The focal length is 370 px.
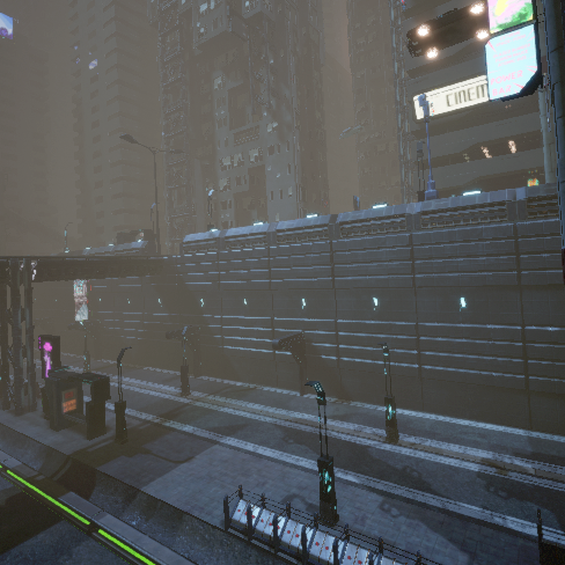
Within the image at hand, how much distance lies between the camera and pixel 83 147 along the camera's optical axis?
74334 mm

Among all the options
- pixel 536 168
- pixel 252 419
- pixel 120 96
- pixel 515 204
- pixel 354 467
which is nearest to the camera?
pixel 354 467

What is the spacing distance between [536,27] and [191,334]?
32.8m

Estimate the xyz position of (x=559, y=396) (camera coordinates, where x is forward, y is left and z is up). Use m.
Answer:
(20.74, -15.38, -6.25)

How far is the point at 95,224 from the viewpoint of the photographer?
73384 millimetres

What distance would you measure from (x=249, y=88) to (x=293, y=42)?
8.57 m

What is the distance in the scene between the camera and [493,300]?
22.2 metres

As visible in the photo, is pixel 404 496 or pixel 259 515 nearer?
pixel 259 515

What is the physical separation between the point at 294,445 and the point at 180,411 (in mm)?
10382

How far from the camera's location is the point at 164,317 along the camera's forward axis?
39885 millimetres

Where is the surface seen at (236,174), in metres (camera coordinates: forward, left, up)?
(51.57, 6.42, 15.45)

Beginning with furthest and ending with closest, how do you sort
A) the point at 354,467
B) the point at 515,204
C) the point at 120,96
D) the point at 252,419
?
1. the point at 120,96
2. the point at 252,419
3. the point at 515,204
4. the point at 354,467

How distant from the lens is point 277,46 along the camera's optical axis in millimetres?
46162

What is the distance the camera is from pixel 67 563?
15779 mm

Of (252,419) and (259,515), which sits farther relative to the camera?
(252,419)

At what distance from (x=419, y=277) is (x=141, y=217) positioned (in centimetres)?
5970

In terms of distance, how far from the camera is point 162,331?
40.4 meters

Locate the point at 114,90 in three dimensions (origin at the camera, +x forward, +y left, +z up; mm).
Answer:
(67328, 31398, 35920)

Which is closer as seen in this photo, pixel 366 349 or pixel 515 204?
pixel 515 204

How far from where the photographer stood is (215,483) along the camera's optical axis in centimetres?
1860

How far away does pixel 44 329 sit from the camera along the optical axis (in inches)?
2101

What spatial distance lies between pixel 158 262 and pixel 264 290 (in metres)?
13.6

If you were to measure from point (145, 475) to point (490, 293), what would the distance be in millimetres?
21685
